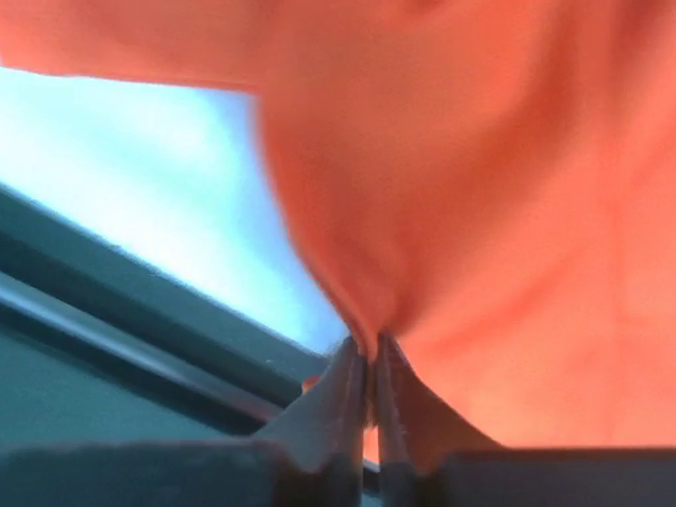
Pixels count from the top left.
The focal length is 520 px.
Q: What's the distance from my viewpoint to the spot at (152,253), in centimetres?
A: 13.5 centimetres
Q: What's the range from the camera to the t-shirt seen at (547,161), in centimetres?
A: 12.4 centimetres
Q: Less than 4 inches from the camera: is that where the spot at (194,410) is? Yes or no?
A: no
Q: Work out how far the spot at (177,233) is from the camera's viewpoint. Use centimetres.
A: 13.3 centimetres
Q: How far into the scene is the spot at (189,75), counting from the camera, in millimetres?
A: 115 millimetres
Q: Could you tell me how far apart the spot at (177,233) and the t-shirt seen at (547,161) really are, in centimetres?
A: 9.3 centimetres
